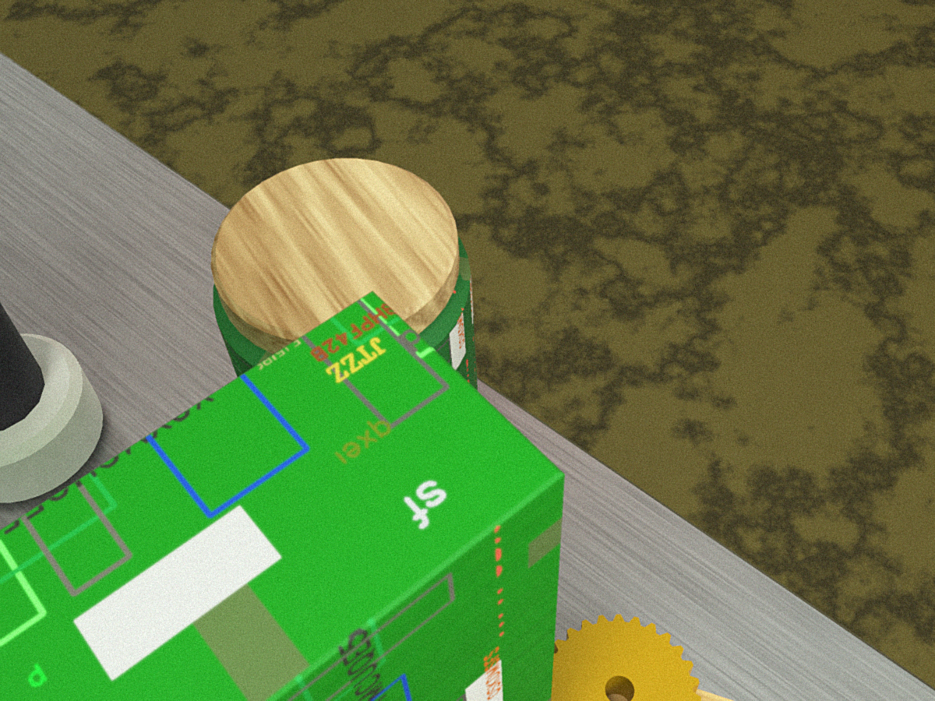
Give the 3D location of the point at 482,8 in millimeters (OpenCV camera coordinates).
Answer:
(26, -586, 1835)

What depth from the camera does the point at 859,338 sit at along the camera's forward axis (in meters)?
1.384

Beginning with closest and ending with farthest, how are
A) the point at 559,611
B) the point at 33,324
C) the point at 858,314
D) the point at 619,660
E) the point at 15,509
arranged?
the point at 619,660 < the point at 559,611 < the point at 15,509 < the point at 33,324 < the point at 858,314

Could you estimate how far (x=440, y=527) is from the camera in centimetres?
19.3

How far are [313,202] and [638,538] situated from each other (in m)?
0.187

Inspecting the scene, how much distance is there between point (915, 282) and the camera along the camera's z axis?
1.435m

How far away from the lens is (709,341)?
4.562 ft

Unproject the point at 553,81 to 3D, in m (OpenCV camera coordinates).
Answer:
(0.138, -0.431, 1.713)

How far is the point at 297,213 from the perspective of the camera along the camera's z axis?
1.173 feet

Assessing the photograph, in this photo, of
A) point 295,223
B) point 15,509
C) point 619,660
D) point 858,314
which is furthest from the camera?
point 858,314

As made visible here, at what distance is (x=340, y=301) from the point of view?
1.095ft

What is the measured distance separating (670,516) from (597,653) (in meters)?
0.076

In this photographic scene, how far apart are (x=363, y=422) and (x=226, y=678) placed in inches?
2.12

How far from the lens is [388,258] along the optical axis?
344 mm

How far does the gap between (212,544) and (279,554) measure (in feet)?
0.041

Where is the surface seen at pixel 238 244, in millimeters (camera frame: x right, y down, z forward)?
(-75, -35, 350)

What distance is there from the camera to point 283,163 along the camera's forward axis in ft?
5.334

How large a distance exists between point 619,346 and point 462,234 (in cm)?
29.1

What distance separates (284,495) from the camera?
198 mm

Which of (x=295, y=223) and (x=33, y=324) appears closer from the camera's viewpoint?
(x=295, y=223)

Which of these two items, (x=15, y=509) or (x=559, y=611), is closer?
(x=559, y=611)

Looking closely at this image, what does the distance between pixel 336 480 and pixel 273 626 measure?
30 mm

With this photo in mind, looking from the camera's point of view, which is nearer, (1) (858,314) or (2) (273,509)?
(2) (273,509)
